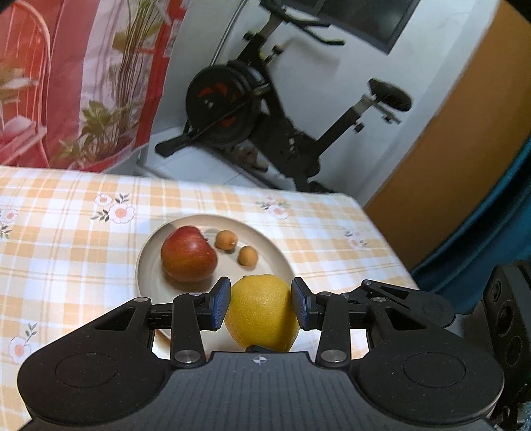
Measured from the camera, the orange-checked tablecloth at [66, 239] is 244 mm away.
Measured from the camera, the beige plate is 259 mm away.
Measured from the camera, the black exercise bike is 1136 mm away.
Measured from the camera, the big yellow lemon is 147 mm away.
Measured from the camera, the red apple is 247 mm away.
The real-world distance between the black exercise bike at [252, 109] and the big yellow lemon at [262, 312] is approximately 1168 mm.
For the red apple, the width is 63 mm.
The red apple at [188, 254] lies at a distance from the beige plate at [146, 265] of about 58 mm.
